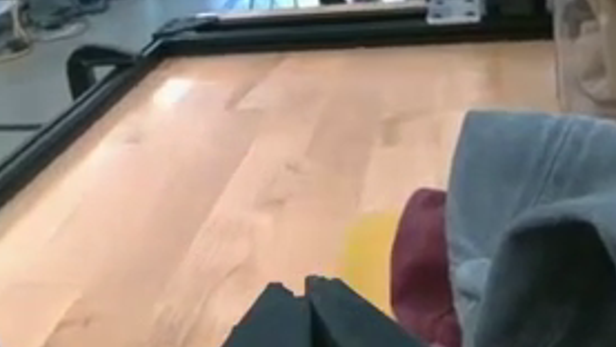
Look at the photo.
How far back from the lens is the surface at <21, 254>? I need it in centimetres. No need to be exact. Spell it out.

Forty-four centimetres.

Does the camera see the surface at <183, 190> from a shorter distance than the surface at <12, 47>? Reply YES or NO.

YES.

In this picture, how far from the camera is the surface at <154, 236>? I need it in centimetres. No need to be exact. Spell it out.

Forty-five centimetres.

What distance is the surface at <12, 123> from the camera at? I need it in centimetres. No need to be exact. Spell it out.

Two hundred ninety-three centimetres.

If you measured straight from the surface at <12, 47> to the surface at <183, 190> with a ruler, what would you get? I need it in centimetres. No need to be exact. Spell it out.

Three hundred eighty-seven centimetres.

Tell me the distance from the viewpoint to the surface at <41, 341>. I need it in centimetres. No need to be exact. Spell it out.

Thirty-six centimetres.

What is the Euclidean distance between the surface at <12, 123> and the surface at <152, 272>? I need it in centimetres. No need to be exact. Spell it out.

Two hundred seventy-nine centimetres.

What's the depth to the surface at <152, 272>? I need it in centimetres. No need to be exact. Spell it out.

Forty-one centimetres.

